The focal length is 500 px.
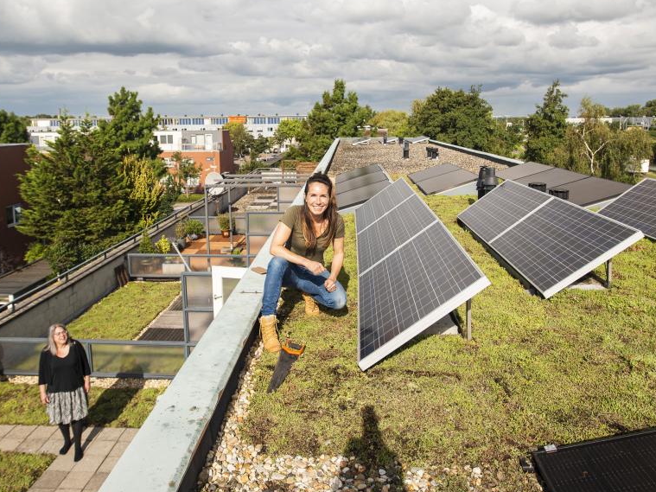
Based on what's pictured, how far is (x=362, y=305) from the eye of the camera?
22.0 ft

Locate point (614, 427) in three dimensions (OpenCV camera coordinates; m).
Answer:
(2.57, 1.63, 4.57)

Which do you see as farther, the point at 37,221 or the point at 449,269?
the point at 37,221

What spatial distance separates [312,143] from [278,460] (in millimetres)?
71169

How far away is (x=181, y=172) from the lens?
74672 millimetres

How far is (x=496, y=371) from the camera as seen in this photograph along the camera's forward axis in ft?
18.7

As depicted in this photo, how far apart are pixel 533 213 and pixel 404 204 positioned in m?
2.71

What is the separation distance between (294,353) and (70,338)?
14.3 ft

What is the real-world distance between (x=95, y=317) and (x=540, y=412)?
22.0m

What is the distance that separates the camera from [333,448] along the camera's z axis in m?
4.49

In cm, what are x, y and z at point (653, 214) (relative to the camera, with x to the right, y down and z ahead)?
(795, -76, 1240)

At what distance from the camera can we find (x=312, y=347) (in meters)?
6.42

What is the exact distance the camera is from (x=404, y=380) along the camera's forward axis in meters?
5.55

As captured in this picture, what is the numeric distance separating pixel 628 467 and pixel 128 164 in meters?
46.9

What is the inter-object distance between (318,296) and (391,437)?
2642mm

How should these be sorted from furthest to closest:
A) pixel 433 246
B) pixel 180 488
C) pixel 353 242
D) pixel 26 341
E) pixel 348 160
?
pixel 348 160 → pixel 26 341 → pixel 353 242 → pixel 433 246 → pixel 180 488

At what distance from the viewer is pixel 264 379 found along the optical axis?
5.74 m

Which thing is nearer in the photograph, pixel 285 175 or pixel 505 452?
pixel 505 452

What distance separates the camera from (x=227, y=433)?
4.80 metres

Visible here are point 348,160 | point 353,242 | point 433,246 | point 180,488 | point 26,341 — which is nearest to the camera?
point 180,488

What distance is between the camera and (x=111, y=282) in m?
26.6

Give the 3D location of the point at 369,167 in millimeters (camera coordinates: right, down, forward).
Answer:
(2082, -3968, 25422)
